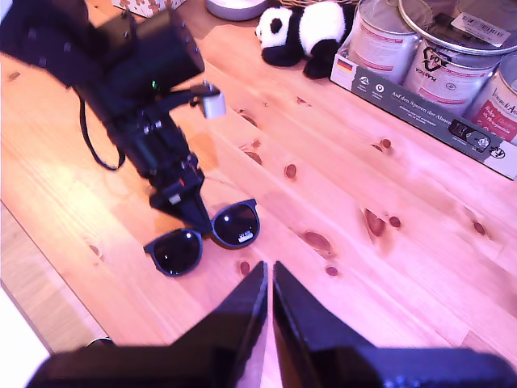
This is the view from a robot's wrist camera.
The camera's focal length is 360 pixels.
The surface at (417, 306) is 0 mm above the table.
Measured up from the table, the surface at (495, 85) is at 104 mm.
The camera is 406 mm above the table.
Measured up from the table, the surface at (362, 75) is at 39 mm.
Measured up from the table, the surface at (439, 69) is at 99 mm.
